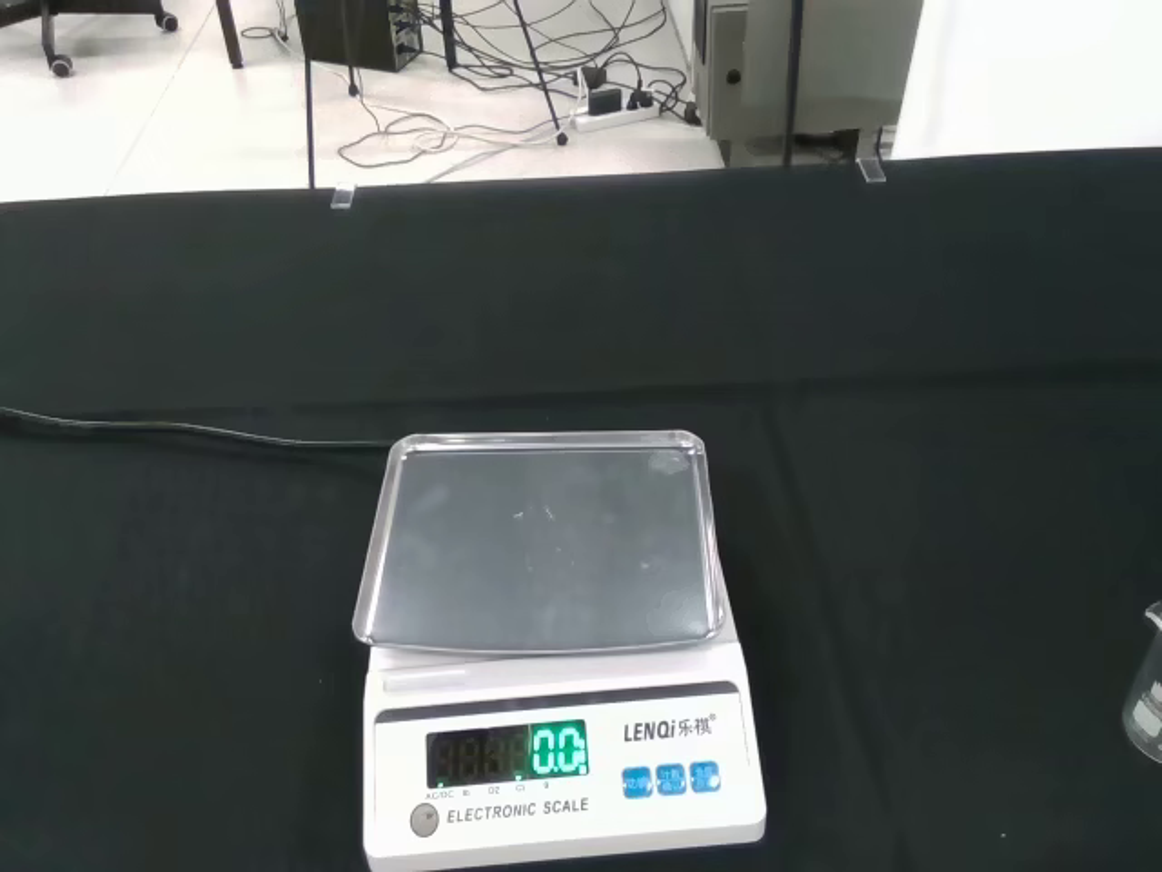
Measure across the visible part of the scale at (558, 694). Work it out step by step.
True span ≈ 18.2 cm
Edges: (370, 655), (735, 637)
Apparent span = √((735 - 370)² + (655 - 637)²) = 365 px
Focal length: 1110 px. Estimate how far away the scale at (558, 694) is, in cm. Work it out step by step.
Distance = focal length · true span / apparent span = 1110 · 18.2 / 365 = 55.3 cm
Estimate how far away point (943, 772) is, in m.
0.565
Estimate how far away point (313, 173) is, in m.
2.627
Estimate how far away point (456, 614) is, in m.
0.564
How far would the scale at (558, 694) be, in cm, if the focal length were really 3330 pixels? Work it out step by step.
Distance = focal length · true span / apparent span = 3330 · 18.2 / 365 = 166.0 cm
